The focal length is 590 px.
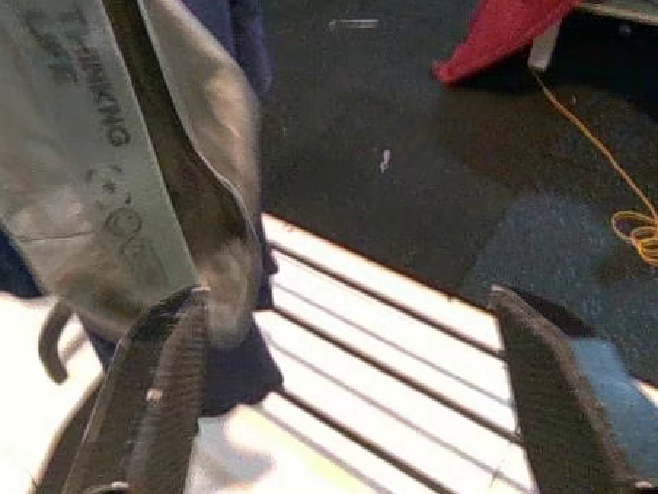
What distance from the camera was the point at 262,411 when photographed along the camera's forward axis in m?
0.915

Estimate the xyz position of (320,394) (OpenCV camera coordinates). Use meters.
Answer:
(-0.014, 0.226, 0.929)

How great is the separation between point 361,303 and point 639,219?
56.1 cm

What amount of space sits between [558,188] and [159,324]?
4.026ft

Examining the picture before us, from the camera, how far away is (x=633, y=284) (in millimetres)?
1047

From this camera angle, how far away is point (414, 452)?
0.873 meters

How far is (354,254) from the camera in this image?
111.6cm

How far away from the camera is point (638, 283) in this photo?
1049mm

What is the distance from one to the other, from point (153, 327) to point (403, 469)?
0.831 m

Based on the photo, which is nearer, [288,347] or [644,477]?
[644,477]

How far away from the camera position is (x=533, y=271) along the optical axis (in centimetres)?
106.9

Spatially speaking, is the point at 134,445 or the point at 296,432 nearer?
the point at 134,445

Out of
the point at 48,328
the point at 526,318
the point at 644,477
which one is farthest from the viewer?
the point at 48,328

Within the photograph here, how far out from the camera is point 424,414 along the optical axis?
2.983ft

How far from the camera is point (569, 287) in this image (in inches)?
41.14

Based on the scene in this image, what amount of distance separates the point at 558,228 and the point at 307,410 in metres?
0.586

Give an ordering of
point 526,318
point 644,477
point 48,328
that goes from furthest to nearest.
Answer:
point 48,328 → point 526,318 → point 644,477

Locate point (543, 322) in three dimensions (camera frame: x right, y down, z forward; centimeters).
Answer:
(3.4, 1.2, 9.8)

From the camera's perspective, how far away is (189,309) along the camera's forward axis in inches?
3.94

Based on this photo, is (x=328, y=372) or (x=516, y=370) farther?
(x=328, y=372)

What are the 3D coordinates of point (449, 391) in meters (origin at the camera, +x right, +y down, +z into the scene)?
(0.183, 0.221, 0.934)

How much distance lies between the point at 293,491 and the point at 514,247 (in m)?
0.584

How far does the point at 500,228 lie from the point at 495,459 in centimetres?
44.3
